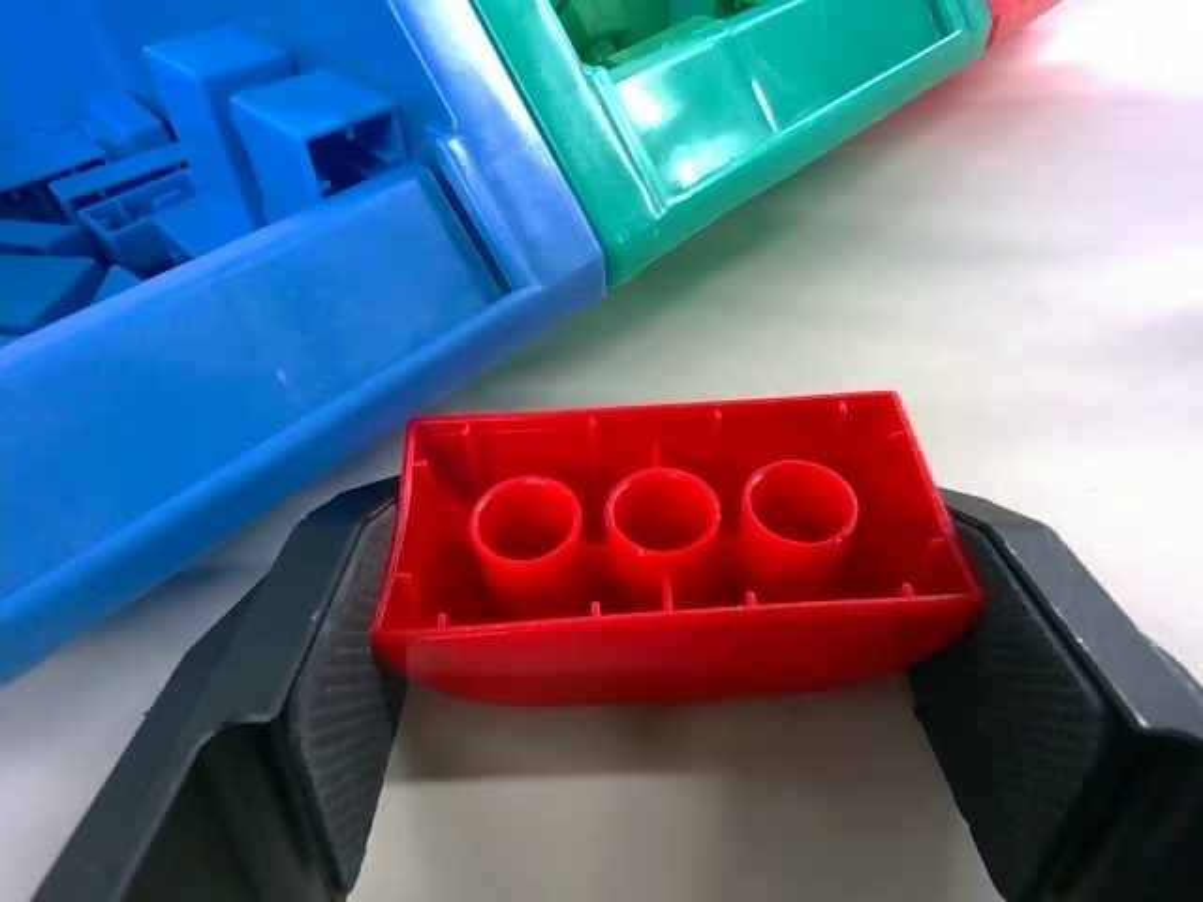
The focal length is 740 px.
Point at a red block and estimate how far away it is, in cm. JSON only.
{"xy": [673, 553], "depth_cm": 7.6}
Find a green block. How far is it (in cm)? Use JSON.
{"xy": [679, 158], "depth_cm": 10.5}
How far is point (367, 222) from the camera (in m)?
0.084
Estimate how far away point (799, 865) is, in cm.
7.7
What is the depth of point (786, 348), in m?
0.127
